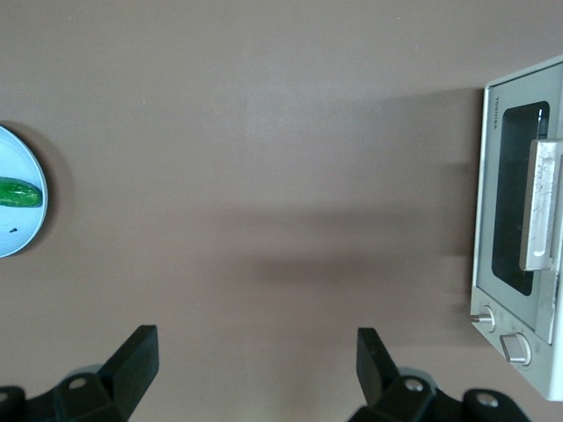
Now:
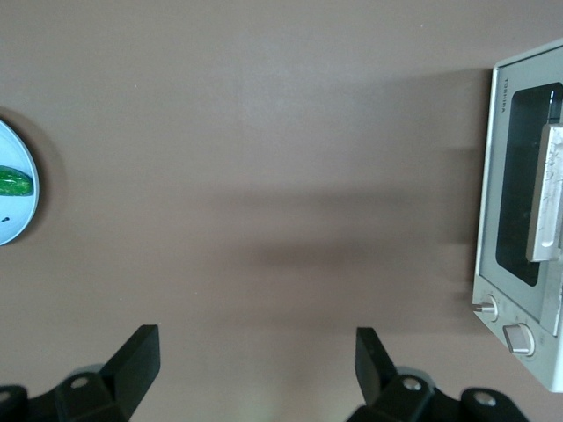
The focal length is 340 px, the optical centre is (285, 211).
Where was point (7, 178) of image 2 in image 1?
[17, 190]
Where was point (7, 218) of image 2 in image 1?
[15, 229]
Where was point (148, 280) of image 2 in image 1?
[151, 291]
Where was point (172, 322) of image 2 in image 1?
[174, 333]
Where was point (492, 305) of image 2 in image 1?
[489, 316]
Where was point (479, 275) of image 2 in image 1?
[477, 287]
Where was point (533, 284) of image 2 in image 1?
[528, 294]
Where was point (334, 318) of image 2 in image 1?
[334, 330]
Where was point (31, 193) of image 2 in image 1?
[39, 205]
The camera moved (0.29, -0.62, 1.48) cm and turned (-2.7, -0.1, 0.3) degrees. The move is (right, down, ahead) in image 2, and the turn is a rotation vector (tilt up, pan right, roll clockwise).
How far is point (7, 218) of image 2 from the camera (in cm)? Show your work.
Match in image 1: (15, 229)
Lens distortion: small
Corrected for the turn = (15, 229) rotated by (2.7, 0.1, -0.3) degrees = (16, 214)
Shift in x = 16 − 7 = 9 px, too small to triangulate
Depth by eye ≈ 54.6 cm
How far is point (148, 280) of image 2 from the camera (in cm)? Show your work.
Match in image 1: (151, 291)
Lens distortion: small
Corrected for the turn = (151, 291) rotated by (2.7, 0.1, -0.3) degrees = (153, 275)
Shift in x = 153 − 148 = 5 px, too small to triangulate
Depth by eye ≈ 56.8 cm
